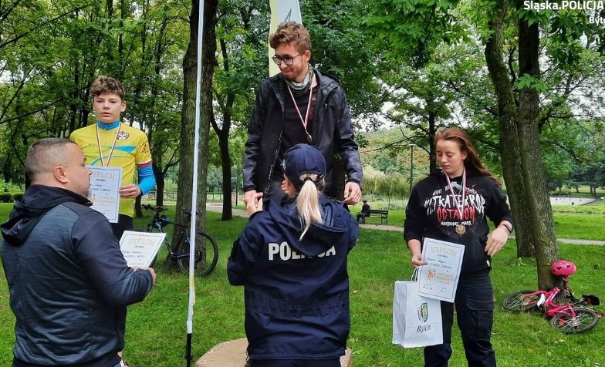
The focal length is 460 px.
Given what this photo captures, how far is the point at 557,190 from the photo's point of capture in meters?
66.9

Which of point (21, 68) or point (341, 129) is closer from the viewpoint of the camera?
point (341, 129)

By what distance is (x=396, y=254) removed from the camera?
11.3m

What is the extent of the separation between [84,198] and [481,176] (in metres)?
2.49

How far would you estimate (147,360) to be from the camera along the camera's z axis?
424 cm

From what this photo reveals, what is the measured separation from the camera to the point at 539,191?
6.54 meters

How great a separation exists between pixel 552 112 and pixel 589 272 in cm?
1006

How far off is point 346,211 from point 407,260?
8.56 meters

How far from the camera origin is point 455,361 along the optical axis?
4.29m

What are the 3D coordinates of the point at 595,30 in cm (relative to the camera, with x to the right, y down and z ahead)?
(376, -196, 594)

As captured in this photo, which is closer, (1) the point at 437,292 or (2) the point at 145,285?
(2) the point at 145,285

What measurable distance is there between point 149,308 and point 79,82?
1342 cm

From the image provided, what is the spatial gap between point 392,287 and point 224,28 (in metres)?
9.76

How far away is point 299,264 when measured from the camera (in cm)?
209

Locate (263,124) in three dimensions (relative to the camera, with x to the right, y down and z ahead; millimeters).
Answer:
(-247, -374, 2943)

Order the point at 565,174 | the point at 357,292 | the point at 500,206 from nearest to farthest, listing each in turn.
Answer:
1. the point at 500,206
2. the point at 357,292
3. the point at 565,174

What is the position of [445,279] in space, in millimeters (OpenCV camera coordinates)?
(918, 616, 2975)

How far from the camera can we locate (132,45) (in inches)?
713

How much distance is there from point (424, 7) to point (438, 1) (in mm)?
480

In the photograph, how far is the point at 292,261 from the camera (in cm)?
208

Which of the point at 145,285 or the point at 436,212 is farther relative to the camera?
the point at 436,212

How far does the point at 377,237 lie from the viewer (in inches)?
593

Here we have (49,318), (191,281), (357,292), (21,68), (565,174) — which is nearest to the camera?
(49,318)
